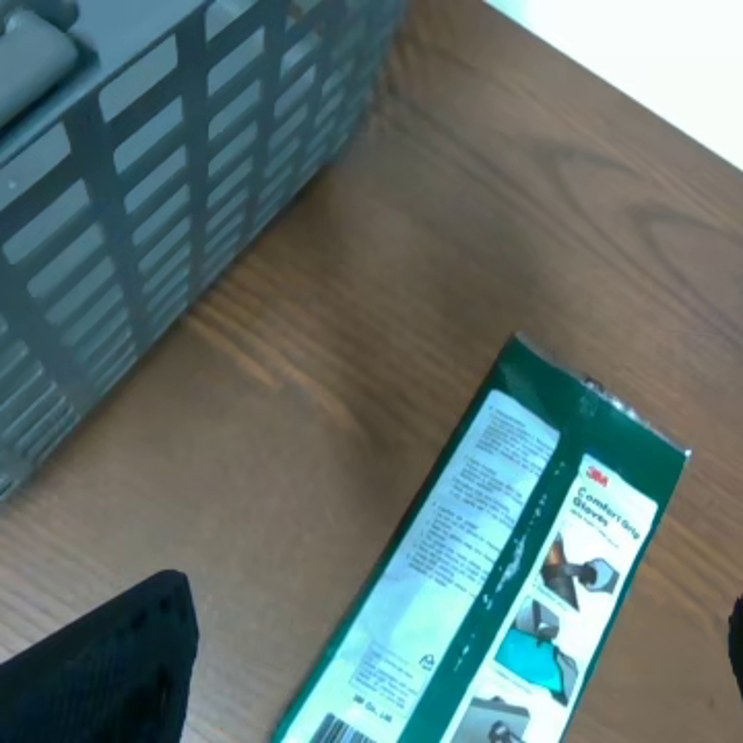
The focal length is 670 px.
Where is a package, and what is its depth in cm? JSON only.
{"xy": [461, 657], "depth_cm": 35.4}
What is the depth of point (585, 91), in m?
0.528
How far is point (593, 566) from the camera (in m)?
0.395
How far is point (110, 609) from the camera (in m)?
0.080
